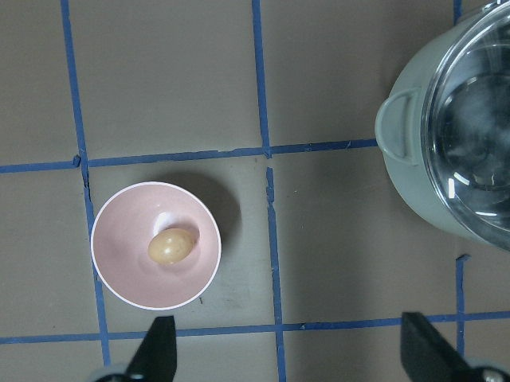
How much approach distance remains between the fingertips and the lid in cm?
Something like 27 centimetres.
My fingers vs the egg: how far apart, left to right in cm?
Should be 12 centimetres left.
Suppose you drive the end effector forward by 10 centimetres. Would you still come up short of the egg? (yes/no)
Yes
Straight-line distance, gripper fingertips to the pot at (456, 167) in cm?
34 centimetres from the fingertips.
what sideways move puts the gripper in line with the lid in cm?
That's 22 centimetres right.
